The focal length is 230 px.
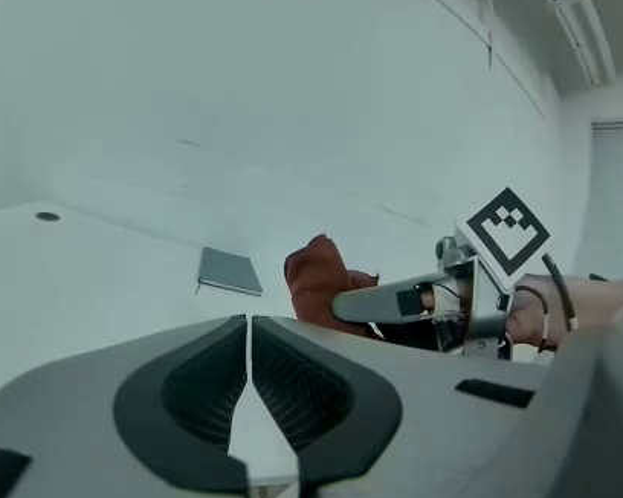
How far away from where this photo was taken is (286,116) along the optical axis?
0.664 metres

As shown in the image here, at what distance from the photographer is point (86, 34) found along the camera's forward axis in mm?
310

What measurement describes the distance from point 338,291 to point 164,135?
2.198ft

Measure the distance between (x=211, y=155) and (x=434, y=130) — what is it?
0.933m

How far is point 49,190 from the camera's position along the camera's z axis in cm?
42.1

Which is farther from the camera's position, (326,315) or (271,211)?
(271,211)

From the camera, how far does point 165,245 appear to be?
23.01 inches

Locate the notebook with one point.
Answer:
(231, 271)

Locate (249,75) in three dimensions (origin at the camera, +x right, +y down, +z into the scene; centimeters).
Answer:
(-16.9, -54.4, 58.0)

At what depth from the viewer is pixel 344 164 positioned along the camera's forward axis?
2.589 ft

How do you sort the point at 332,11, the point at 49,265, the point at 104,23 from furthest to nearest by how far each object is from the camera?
the point at 332,11 > the point at 104,23 > the point at 49,265

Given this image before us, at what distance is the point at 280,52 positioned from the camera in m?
0.592

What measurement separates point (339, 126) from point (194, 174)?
1.707ft

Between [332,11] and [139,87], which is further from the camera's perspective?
[332,11]

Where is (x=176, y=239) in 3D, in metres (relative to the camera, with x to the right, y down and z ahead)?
(-0.418, -0.021, 0.639)

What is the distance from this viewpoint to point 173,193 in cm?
59.9

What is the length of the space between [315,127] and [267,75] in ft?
0.766

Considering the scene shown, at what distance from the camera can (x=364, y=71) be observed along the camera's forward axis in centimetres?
72.1
